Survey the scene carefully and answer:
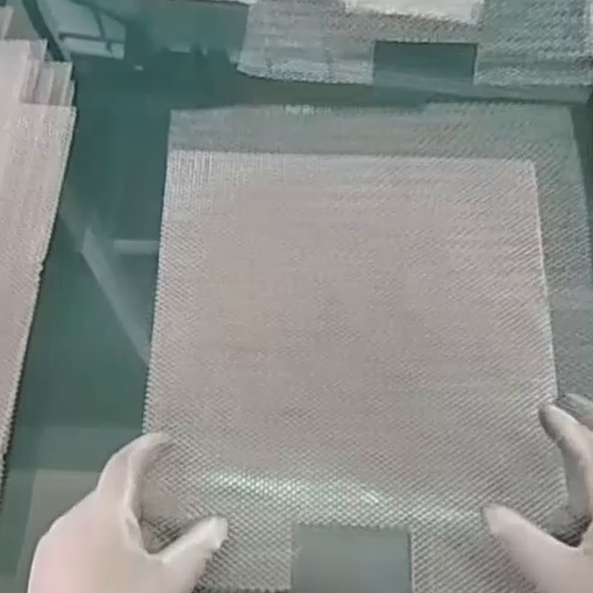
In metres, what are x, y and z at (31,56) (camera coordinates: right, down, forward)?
(-0.205, -0.184, 0.580)

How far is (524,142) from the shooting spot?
1.736 feet

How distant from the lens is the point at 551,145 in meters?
0.525

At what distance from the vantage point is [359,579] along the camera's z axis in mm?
718

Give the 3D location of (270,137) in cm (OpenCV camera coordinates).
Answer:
(-2.0, -11.0, 53.2)

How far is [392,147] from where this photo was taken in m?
0.539

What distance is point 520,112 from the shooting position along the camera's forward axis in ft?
1.740

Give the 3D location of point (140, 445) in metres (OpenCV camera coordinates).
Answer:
(-0.092, 0.087, 0.434)

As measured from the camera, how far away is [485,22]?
0.584m

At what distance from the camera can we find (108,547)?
38.6cm

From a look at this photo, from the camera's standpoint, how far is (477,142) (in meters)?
0.532

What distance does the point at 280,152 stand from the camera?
535mm
